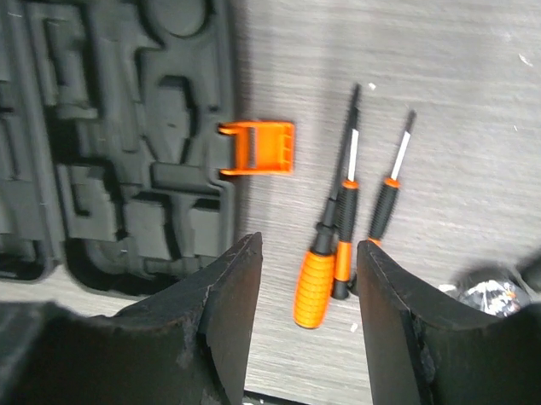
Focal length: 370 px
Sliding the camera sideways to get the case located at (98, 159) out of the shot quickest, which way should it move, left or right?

right

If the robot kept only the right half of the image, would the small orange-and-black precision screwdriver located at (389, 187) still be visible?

yes

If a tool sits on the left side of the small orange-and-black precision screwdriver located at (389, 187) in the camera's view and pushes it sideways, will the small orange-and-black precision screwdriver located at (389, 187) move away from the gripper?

yes

